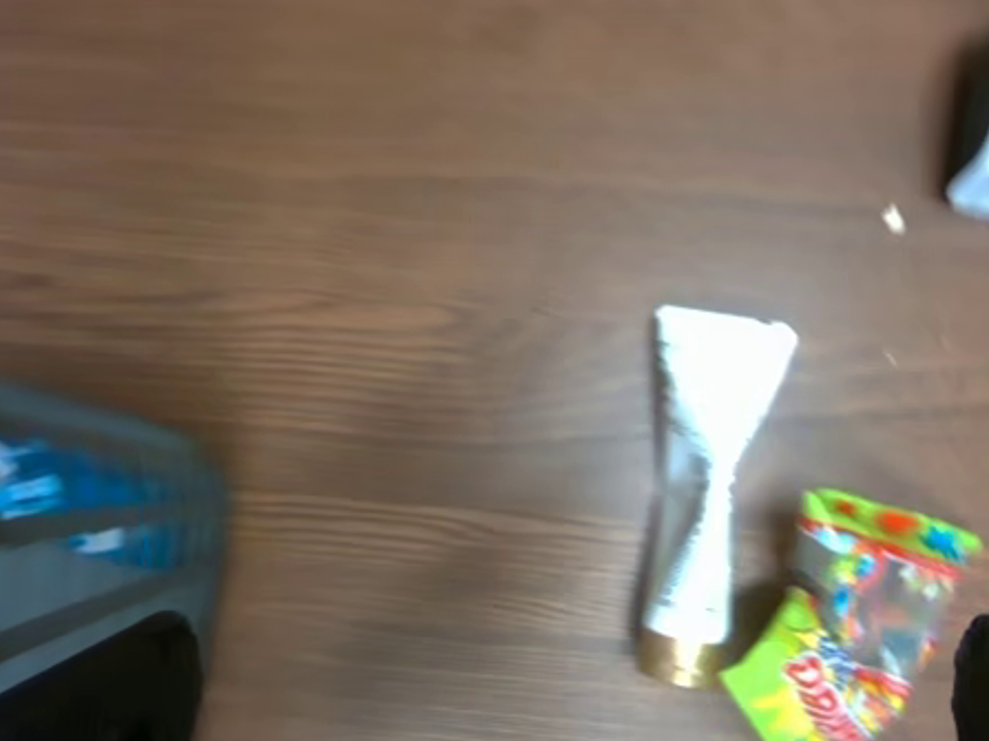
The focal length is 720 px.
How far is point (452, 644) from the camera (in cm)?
43.6
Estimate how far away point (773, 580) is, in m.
0.443
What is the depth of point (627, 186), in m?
0.462
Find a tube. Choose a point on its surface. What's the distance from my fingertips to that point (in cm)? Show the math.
Where the fingertips would meet: at (559, 655), depth: about 9.5 cm
Tube: at (724, 352), depth: about 43.6 cm
Forward = object depth - fingertip depth = 43.6 - 9.5 = 34.1 cm
Right of the fingertips: about 9.7 cm
Down from the fingertips: about -6.3 cm
Straight-line distance = sqrt(forward^2 + right^2 + down^2) = sqrt(34.1^2 + 9.7^2 + (-6.3)^2) = 36.0 cm
